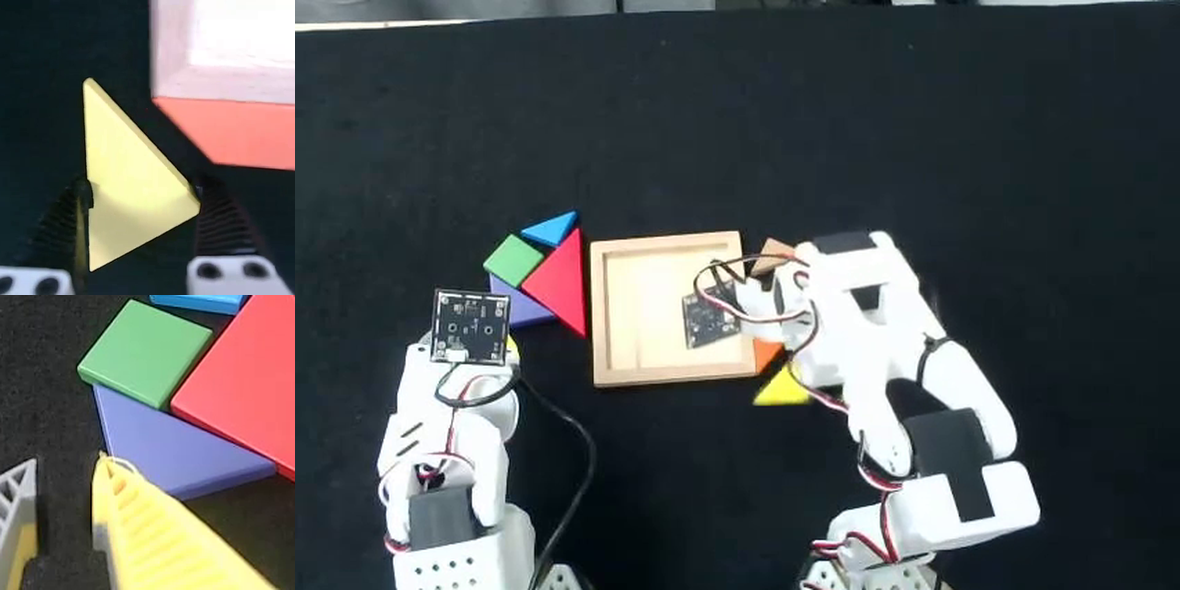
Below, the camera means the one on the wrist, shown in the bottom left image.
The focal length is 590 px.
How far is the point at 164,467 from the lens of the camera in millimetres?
188

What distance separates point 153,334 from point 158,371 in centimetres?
1.5

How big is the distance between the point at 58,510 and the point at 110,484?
3.00 inches

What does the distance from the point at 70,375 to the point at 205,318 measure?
5.4cm

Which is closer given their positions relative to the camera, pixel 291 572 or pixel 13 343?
pixel 291 572

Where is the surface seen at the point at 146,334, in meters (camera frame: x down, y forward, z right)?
(-0.038, 0.209, 0.000)

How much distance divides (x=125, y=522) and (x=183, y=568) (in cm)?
1.8

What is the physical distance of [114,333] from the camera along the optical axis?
0.21 m

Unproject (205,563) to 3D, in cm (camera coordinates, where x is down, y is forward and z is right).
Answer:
(1.9, 10.1, 0.9)

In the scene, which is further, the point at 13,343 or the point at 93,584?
the point at 13,343

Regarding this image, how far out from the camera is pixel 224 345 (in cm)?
20.4

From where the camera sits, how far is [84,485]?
0.20 m

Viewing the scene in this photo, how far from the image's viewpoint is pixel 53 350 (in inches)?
8.96

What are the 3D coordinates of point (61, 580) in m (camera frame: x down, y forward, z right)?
(0.042, 0.188, -0.027)

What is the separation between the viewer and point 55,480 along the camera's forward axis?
0.20 meters

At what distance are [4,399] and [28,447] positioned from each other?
0.078 feet

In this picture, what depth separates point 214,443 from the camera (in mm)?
189

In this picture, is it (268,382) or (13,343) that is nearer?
(268,382)

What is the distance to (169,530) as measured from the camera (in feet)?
0.36

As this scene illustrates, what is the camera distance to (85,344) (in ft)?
0.74
